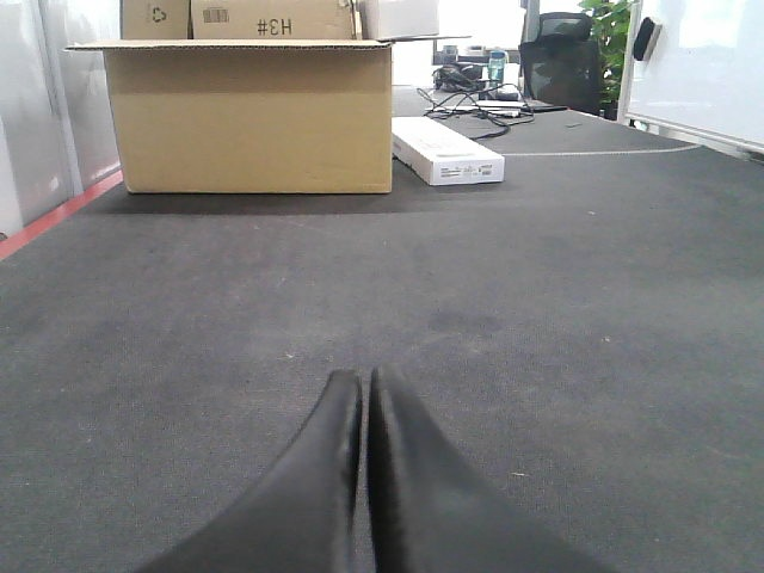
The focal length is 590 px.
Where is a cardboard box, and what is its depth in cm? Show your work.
Position in the image: (232, 116)
Edges: (114, 116), (390, 116)
Size in pixels = 390 - 114 = 276 px
Physical size: about 44.1 cm
Depth = focal length * physical size / size in pixels = 590 * 44.1 / 276 = 94.3 cm
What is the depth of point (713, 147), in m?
1.388
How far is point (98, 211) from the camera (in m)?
0.910
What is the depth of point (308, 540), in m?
0.063
